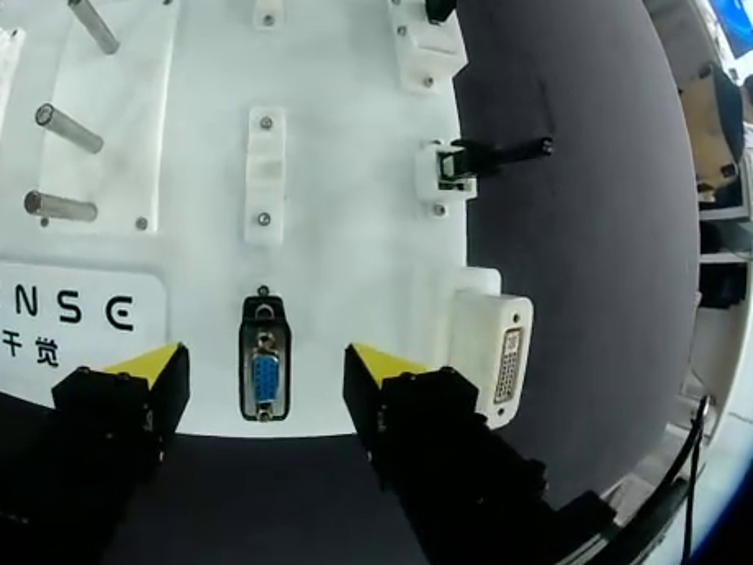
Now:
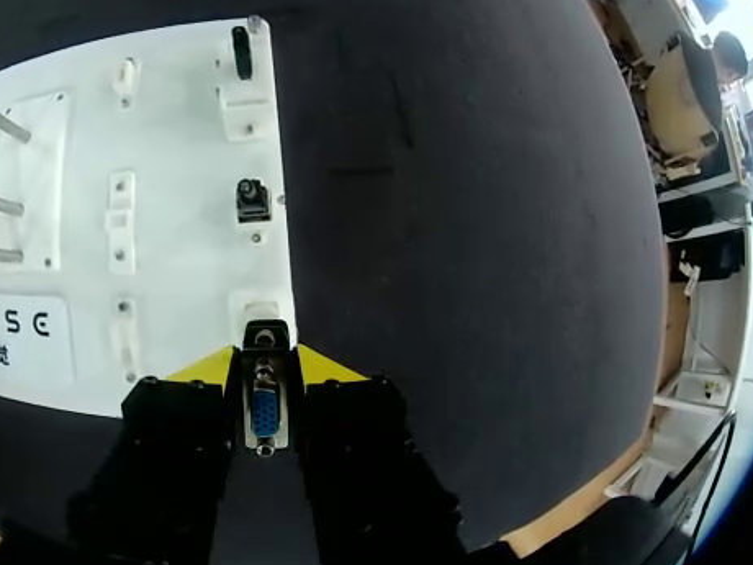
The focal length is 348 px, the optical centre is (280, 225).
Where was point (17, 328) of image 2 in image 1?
[76, 316]
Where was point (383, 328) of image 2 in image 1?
hidden
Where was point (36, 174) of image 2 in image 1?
[126, 97]
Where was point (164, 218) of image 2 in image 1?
[327, 174]
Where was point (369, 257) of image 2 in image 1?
[525, 242]
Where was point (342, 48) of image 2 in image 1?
[493, 19]
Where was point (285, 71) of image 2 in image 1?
hidden
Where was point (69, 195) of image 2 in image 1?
[178, 130]
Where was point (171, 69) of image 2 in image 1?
out of view
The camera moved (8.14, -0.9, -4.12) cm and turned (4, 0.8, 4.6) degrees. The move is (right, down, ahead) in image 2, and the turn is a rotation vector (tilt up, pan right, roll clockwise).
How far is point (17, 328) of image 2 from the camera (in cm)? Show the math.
Same point in image 1: (76, 316)
Lens distortion: too large to triangulate
Depth by eye ~ 17.1 cm
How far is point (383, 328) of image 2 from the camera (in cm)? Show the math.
Same point in image 1: hidden, so can't triangulate
Depth by eye ~ 19.3 cm
